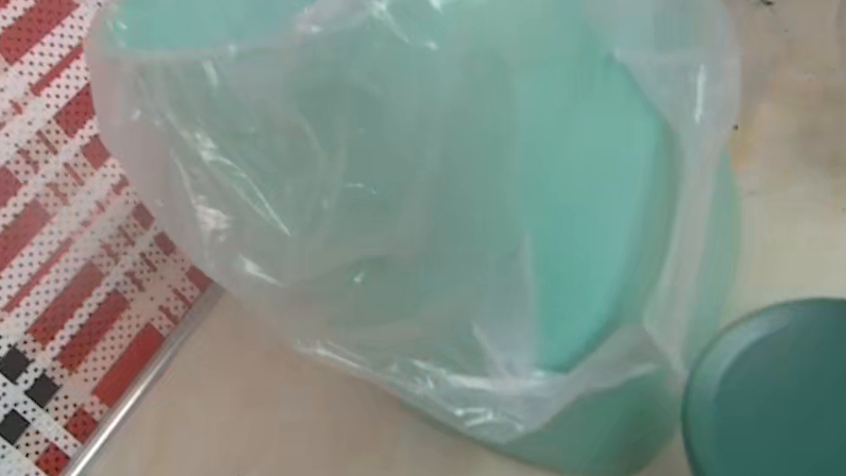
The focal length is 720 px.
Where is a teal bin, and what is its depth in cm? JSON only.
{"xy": [415, 71], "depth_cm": 18.1}
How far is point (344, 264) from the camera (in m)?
0.233
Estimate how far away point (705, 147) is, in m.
0.243
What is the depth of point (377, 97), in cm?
19.0
